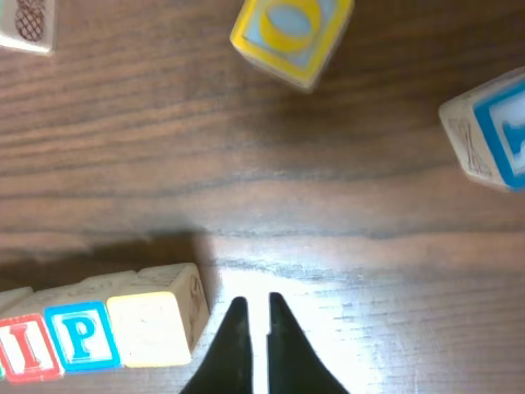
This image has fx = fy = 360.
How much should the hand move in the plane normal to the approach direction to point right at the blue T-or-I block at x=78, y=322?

left 71mm, then down 38mm

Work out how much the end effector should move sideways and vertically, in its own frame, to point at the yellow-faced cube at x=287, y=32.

right 12mm, then up 72mm

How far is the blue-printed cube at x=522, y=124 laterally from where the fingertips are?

right 81mm

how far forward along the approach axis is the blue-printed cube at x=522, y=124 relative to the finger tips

33mm

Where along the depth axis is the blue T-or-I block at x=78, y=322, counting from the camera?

146mm

